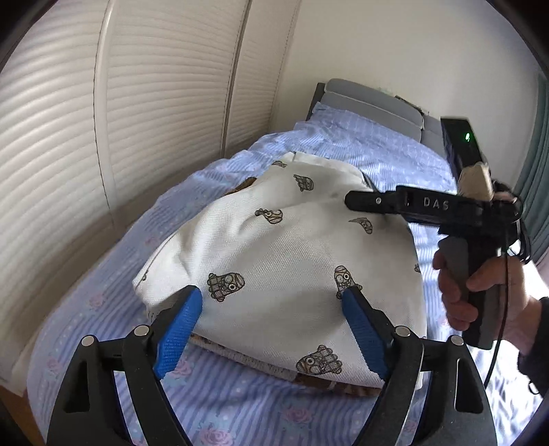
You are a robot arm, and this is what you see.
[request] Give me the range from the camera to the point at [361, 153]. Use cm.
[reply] 61.3 centimeters
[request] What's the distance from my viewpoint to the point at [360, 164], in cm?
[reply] 50.3 centimeters
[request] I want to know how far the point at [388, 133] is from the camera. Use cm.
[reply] 114.1 centimeters
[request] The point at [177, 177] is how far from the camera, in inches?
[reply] 39.4 inches
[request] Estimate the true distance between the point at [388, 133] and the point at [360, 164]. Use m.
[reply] 0.969 meters
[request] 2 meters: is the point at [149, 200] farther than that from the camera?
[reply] No
